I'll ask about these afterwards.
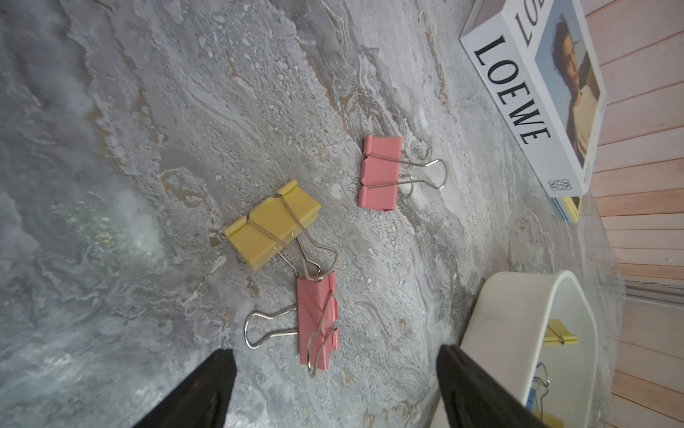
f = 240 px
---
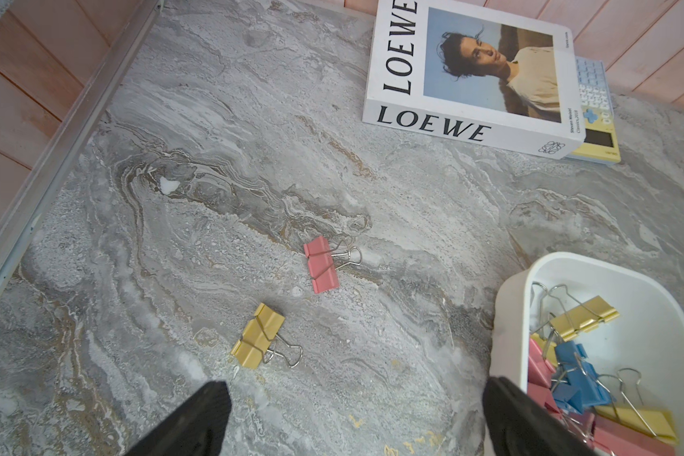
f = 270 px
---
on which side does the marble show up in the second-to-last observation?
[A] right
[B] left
B
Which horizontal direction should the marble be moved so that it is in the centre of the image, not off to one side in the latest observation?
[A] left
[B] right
B
